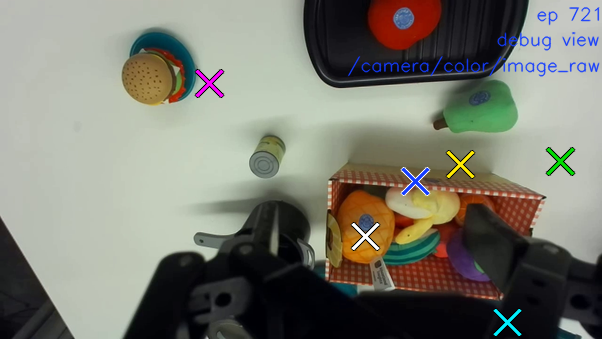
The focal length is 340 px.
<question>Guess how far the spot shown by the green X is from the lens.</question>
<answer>That's 0.506 metres.</answer>
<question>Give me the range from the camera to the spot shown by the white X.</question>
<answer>It's roughly 0.443 metres from the lens.</answer>
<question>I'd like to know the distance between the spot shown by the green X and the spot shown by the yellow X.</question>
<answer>Looks like 0.141 metres.</answer>
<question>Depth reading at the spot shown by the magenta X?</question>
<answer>About 0.501 metres from the camera.</answer>
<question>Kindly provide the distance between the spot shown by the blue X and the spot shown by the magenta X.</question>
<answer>It comes to 0.320 metres.</answer>
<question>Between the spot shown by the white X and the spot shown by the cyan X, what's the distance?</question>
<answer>About 0.373 metres apart.</answer>
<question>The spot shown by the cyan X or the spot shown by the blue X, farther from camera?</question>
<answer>It's the spot shown by the blue X.</answer>
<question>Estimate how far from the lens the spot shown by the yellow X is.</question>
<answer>The depth is 0.521 metres.</answer>
